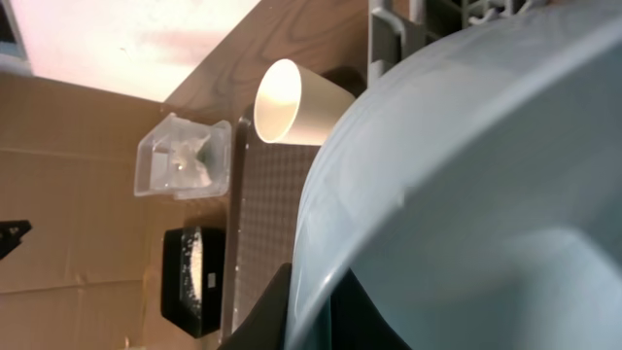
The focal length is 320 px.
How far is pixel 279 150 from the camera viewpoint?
434 mm

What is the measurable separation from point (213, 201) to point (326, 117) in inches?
16.12

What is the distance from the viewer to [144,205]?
1.051 metres

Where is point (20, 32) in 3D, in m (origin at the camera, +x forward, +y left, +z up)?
(0.689, 0.631, 0.310)

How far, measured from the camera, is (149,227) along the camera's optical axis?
1051 mm

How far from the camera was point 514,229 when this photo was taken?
0.440 feet

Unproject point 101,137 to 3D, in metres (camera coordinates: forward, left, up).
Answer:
(0.986, 0.651, 0.113)

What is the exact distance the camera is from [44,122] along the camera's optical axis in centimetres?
90.4

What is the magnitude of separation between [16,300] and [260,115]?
1.008m

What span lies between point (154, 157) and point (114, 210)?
36.3 cm

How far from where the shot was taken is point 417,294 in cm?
13.3

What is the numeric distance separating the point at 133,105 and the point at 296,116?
3.248 feet

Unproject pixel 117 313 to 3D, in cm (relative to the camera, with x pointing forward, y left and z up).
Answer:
(98.5, 60.2, -44.2)

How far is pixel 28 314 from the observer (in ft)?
2.842

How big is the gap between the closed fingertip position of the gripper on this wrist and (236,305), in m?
0.450

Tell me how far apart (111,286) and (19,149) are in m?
0.474

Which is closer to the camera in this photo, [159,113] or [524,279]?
[524,279]

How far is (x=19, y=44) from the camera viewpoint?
0.749 meters

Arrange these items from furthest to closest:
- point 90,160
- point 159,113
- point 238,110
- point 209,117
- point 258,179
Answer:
1. point 159,113
2. point 90,160
3. point 209,117
4. point 238,110
5. point 258,179

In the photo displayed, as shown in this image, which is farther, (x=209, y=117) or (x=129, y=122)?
(x=129, y=122)

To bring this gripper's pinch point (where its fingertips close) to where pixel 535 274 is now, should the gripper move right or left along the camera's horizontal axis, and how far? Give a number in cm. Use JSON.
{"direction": "right", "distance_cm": 10.1}

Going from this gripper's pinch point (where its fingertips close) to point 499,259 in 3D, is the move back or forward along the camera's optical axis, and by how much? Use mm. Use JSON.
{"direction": "forward", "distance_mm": 42}

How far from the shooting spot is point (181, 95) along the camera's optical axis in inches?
35.48

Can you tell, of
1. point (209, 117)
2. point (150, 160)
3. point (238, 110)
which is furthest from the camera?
point (150, 160)

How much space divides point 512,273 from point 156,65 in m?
0.891

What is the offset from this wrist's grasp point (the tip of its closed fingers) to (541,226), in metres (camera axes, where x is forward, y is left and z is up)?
(0.039, -0.101, 0.012)

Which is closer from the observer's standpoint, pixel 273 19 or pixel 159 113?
pixel 273 19
